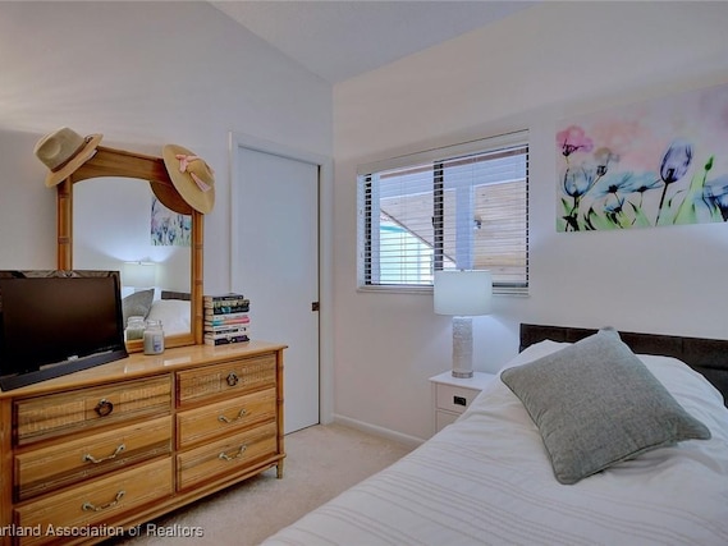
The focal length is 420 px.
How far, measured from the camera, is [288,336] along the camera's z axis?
321cm

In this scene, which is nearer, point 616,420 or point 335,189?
point 616,420

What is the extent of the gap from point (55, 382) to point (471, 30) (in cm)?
290

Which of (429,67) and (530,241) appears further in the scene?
(429,67)

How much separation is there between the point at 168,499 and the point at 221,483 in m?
0.28

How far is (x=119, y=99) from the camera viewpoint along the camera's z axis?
232cm

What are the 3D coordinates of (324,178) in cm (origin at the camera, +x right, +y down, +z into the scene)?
(-32, -77, 340)

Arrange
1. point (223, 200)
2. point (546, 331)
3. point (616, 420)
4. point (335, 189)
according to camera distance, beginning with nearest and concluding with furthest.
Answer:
point (616, 420) < point (546, 331) < point (223, 200) < point (335, 189)

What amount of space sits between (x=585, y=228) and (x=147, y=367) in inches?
89.3

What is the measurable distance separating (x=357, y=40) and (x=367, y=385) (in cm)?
249

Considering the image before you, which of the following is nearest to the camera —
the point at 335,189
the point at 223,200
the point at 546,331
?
the point at 546,331

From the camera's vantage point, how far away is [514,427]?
1451 millimetres

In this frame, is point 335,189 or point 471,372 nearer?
point 471,372

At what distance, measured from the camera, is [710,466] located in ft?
3.62

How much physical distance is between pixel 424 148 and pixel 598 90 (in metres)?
1.10

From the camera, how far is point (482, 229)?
8.69 ft

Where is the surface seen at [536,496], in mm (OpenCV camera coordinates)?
(450, 582, 1064)

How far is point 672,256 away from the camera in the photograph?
75.4 inches

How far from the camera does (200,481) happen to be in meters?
2.09

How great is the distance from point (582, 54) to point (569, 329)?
4.86ft

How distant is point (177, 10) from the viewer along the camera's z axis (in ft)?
8.31

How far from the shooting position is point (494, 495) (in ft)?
3.50

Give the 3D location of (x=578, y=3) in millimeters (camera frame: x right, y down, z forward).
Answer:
(1161, -1456, 2198)
